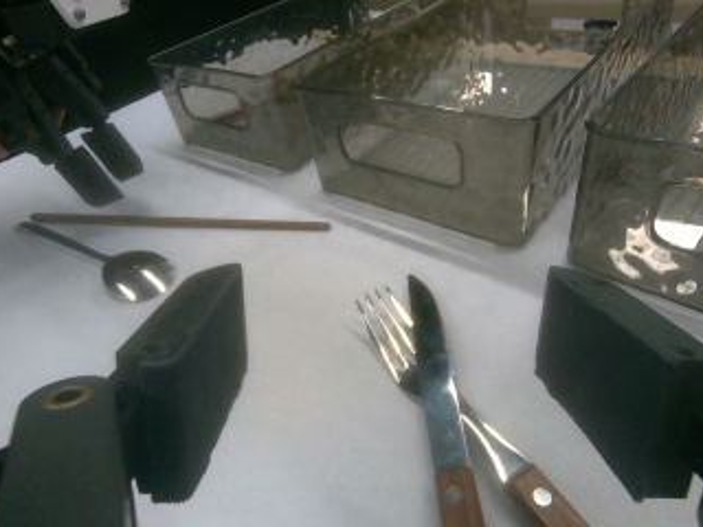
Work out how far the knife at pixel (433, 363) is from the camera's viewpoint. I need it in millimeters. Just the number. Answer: 205
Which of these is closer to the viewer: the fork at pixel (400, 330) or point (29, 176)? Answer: fork at pixel (400, 330)
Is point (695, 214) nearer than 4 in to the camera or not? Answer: No
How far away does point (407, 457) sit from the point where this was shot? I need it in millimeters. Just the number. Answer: 186
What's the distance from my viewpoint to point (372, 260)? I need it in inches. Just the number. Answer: 10.9
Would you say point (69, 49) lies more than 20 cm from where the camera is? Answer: Yes
